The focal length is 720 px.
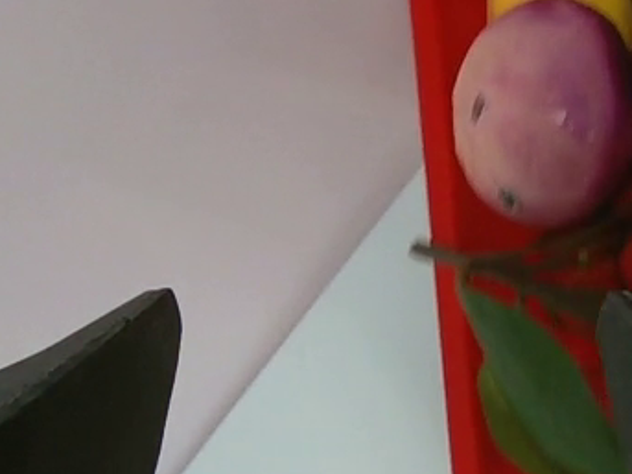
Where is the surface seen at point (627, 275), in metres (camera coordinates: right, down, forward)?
(0.104, 0.012, 0.231)

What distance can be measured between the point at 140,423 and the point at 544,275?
162 millimetres

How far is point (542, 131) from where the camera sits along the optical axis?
22.3 centimetres

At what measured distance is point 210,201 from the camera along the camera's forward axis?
1.015 feet

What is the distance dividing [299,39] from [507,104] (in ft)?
0.302

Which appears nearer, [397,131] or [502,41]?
[502,41]

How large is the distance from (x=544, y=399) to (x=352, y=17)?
0.542 feet

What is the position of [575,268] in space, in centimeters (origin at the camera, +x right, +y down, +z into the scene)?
(8.9, 1.0, 23.9)

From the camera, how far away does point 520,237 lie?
0.258m

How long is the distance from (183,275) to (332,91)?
0.103 m

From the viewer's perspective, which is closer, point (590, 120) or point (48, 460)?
point (48, 460)

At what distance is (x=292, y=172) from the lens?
0.319m

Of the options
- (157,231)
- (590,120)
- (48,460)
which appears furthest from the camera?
(157,231)

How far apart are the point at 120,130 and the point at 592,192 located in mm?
167

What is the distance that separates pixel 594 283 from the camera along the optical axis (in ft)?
0.779

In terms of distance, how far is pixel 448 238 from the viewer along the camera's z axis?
10.28 inches

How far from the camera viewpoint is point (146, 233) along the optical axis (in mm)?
304

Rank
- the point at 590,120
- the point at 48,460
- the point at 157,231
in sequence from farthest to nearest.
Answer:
the point at 157,231 → the point at 590,120 → the point at 48,460

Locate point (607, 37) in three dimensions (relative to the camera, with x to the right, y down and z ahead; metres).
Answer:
(0.091, -0.062, 0.223)

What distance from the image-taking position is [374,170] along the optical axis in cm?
34.0

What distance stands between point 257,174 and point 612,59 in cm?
15.0

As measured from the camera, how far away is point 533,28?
0.227 m

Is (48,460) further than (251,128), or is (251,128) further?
(251,128)
